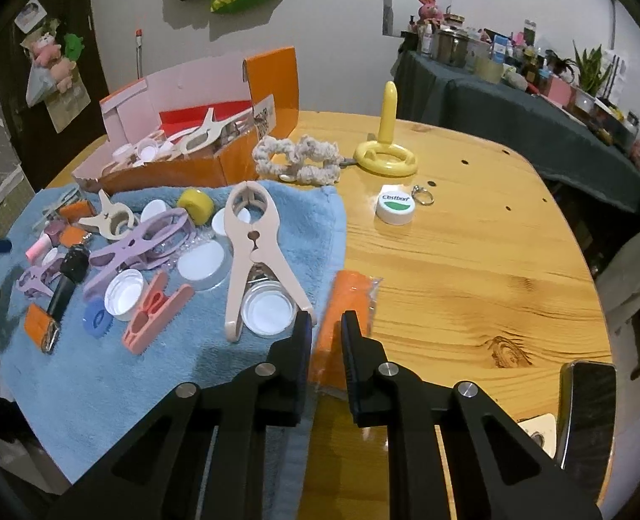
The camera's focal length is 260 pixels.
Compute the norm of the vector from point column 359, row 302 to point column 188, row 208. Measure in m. 0.141
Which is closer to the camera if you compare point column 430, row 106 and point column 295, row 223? point column 295, row 223
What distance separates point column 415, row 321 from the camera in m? 0.150
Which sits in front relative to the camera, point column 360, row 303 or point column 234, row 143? point column 360, row 303
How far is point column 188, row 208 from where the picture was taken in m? 0.178
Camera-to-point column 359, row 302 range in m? 0.145
